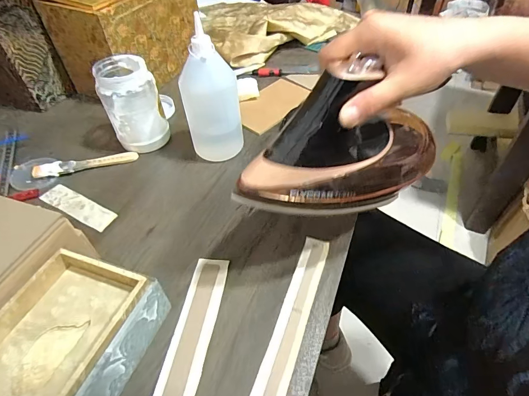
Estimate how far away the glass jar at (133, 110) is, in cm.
50.5
